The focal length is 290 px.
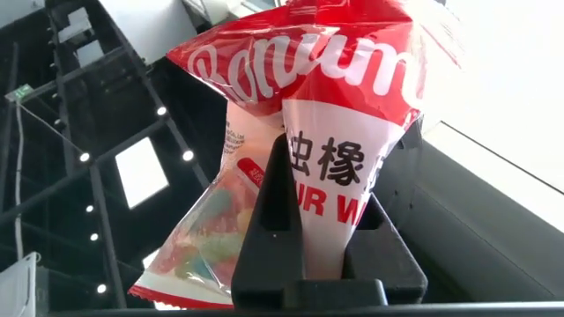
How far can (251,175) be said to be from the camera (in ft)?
0.400

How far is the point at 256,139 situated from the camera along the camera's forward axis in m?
0.122

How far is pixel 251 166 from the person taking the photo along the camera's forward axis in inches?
4.82
